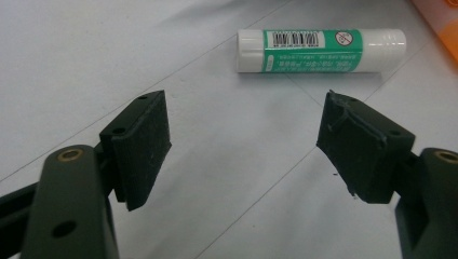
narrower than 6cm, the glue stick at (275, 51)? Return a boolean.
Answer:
True
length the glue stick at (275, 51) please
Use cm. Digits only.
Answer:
9.6
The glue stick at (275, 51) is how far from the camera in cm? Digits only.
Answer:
13.2
